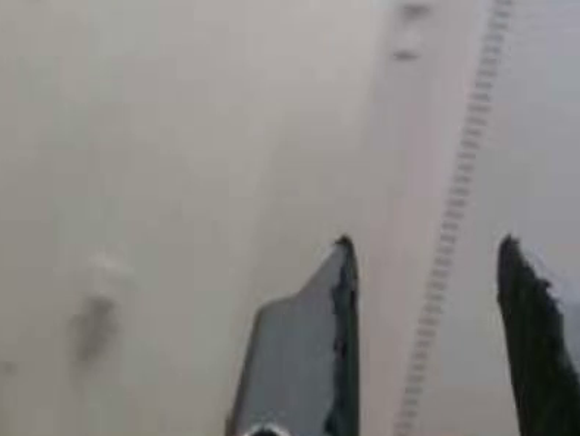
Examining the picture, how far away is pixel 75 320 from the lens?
137.2cm

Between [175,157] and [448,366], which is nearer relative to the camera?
[448,366]

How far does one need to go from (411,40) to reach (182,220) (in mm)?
546

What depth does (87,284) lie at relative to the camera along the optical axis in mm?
1376

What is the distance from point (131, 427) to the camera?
145.4cm

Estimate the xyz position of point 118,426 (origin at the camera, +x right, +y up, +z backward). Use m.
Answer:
(-0.339, -0.311, -1.439)

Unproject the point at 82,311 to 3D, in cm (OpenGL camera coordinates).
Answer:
(-38.5, -13.4, -137.8)

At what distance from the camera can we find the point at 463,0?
3.492 feet

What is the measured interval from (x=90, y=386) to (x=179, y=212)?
0.998ft

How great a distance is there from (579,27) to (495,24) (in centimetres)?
16.2

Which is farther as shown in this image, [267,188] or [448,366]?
[267,188]

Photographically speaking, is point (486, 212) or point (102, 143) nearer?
point (486, 212)

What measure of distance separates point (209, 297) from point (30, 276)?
1.136ft

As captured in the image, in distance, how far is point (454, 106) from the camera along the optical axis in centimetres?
104.6

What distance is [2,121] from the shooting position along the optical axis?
50.38 inches

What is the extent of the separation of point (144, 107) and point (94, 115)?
0.299 ft

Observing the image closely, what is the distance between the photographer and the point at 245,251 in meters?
1.533

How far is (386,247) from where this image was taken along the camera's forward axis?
1125mm

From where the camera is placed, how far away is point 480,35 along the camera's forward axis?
1.015 metres

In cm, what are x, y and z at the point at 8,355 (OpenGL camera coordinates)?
(-50.1, -18.7, -132.5)

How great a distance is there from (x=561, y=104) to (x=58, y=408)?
98.6 centimetres
